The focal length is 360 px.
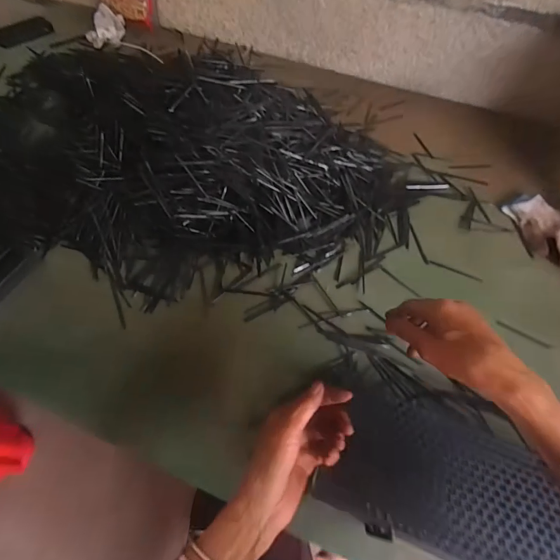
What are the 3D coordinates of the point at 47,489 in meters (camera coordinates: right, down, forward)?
(-0.620, 0.553, 0.938)

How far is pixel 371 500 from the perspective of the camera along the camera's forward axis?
1.685ft

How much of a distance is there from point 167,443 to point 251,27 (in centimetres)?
106.9

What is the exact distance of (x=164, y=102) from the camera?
24.99 inches

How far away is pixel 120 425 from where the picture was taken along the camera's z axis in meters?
0.605

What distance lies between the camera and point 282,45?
38.93 inches

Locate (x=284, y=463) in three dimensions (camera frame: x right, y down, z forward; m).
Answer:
(0.003, 0.167, 0.335)

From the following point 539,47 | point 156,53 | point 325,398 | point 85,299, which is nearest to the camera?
point 325,398

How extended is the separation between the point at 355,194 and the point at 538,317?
394 millimetres

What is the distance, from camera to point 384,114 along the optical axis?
0.902 m

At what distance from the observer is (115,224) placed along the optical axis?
2.010 ft

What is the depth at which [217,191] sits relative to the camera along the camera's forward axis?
1.997ft

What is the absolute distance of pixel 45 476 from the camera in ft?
3.091

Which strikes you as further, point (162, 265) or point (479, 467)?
point (162, 265)

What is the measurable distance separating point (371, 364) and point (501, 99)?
0.787 meters

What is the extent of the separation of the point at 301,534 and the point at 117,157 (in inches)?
26.45

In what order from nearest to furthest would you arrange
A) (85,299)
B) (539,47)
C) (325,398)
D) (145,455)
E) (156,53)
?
1. (325,398)
2. (85,299)
3. (145,455)
4. (539,47)
5. (156,53)

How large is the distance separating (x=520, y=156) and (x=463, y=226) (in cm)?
30.2

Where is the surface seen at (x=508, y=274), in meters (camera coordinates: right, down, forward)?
(0.422, -0.012, 0.686)

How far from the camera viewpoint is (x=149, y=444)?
0.631m

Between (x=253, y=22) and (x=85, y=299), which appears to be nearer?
(x=85, y=299)

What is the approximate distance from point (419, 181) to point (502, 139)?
0.322 m

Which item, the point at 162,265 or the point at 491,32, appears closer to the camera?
the point at 162,265
